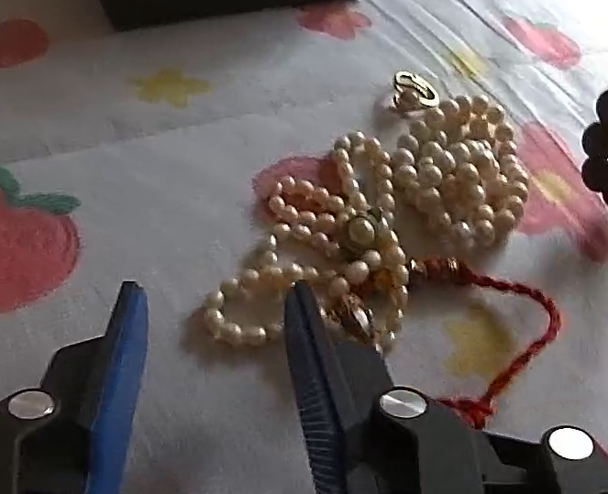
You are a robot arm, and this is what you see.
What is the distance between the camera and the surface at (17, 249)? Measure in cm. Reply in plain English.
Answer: Along the camera's viewing axis, the surface at (17, 249) is 14.3 centimeters out.
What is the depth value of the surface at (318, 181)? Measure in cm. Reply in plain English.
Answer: The camera sees the surface at (318, 181) at a depth of 18.0 centimeters.
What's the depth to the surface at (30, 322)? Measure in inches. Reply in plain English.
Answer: Relative to the camera, the surface at (30, 322) sits at a depth of 5.2 inches.
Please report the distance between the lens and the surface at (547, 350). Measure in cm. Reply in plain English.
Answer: From the lens, the surface at (547, 350) is about 15.9 centimeters away.
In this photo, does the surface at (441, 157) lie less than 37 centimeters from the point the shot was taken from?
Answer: yes
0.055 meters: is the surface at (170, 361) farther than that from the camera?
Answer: yes
